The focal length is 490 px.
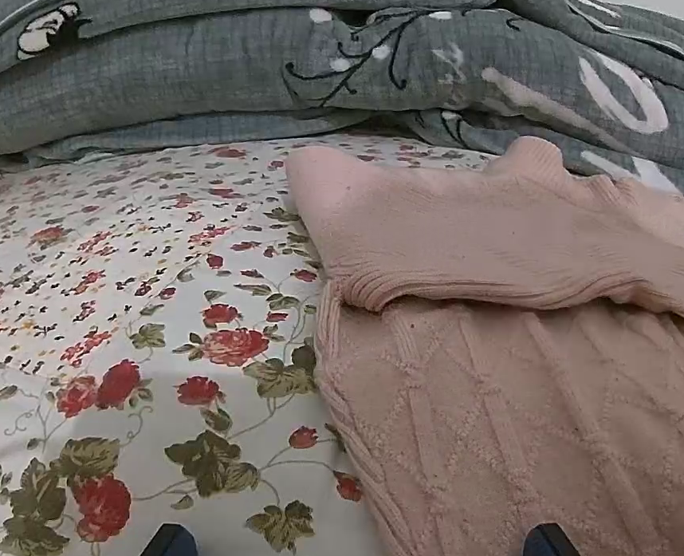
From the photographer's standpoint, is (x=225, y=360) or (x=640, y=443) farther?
(x=225, y=360)

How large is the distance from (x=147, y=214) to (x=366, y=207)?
13.4 centimetres

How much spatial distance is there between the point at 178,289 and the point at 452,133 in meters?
0.31

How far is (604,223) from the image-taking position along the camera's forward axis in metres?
0.25

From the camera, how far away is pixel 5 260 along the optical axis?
0.25 metres

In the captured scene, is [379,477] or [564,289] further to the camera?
[564,289]

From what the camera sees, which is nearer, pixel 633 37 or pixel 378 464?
pixel 378 464

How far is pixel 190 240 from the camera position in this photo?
0.24 meters

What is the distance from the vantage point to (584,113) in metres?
0.37

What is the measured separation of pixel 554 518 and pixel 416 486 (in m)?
0.04

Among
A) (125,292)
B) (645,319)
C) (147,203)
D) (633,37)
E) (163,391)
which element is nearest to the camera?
(163,391)

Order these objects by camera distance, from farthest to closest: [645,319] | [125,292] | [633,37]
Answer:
[633,37] → [125,292] → [645,319]

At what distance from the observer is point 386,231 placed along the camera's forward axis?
206 millimetres

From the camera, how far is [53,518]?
99mm

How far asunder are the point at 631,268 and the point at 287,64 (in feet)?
1.05

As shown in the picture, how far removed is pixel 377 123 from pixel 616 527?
1.461ft

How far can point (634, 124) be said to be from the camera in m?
0.37

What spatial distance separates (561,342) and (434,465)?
71mm

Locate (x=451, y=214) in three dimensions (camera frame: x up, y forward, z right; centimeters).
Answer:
(3.2, 23.4, 5.2)

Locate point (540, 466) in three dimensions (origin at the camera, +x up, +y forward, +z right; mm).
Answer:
(-46, 110, 51)

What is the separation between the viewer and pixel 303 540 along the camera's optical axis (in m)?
0.10

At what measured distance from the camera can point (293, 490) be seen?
111mm

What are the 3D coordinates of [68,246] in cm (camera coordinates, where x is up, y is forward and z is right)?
(2.7, 25.5, -15.7)
